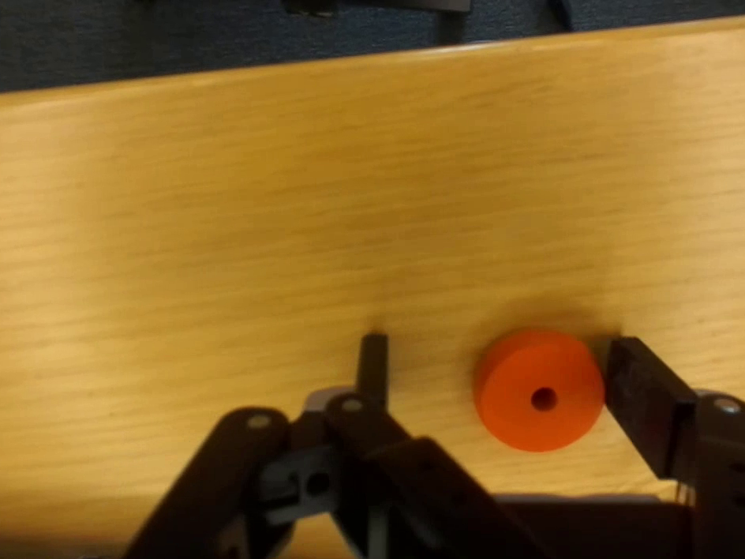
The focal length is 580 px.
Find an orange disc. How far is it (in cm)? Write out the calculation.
Position in the image: (537, 389)
Endpoints: (474, 390), (604, 390)
Size in pixels = 604 - 474 = 130 px
Real size ≈ 3.7 cm
Depth = focal length · real size / size in pixels = 580 · 3.7 / 130 = 16.5 cm
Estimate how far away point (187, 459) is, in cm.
17.8
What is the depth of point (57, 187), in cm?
15.0
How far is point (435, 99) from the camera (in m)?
0.15
